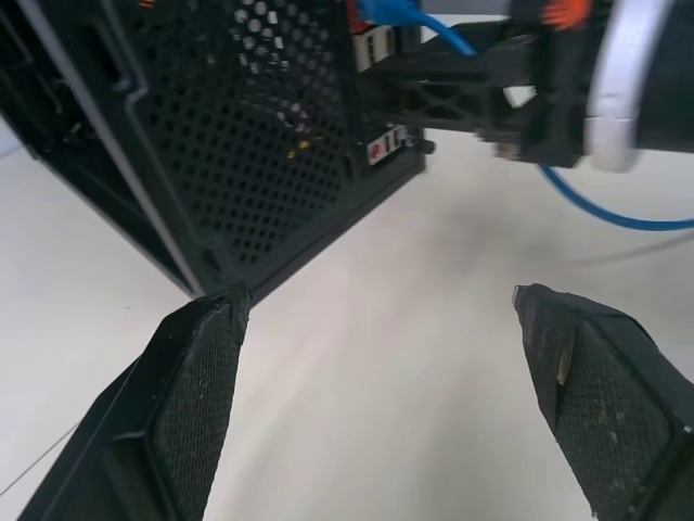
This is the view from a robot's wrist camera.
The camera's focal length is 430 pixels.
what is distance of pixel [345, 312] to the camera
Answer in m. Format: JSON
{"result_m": 0.241}

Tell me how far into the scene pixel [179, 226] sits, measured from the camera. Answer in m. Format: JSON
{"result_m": 0.197}

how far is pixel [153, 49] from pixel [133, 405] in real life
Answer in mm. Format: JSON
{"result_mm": 147}

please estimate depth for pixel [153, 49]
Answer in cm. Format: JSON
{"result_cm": 15.8}

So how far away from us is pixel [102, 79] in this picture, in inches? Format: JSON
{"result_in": 5.9}

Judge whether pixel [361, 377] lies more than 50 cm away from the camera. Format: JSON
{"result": false}

